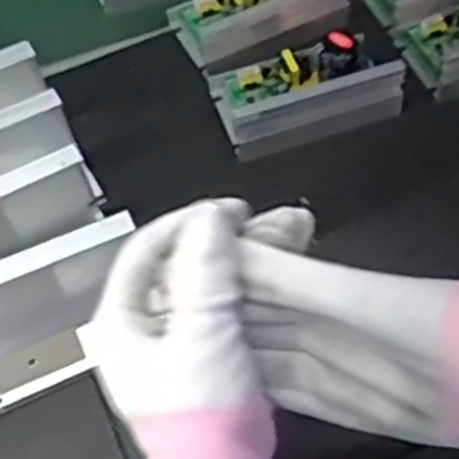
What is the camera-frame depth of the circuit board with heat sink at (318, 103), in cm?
60.7
